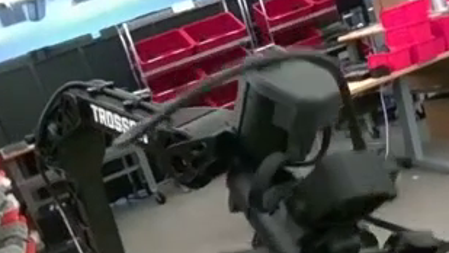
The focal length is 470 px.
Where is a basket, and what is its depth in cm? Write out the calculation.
Pixel: (220, 29)
Edges: (193, 39), (241, 23)
Size in pixels = √((241 - 193)² + (39 - 23)²) = 51 px
Physical size ≈ 50.1 cm
Distance = focal length × physical size / size in pixels = 470 × 50.1 / 51 = 461.7 cm
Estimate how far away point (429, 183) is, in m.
3.00
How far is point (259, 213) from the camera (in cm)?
35.3
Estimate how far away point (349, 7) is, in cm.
454.9
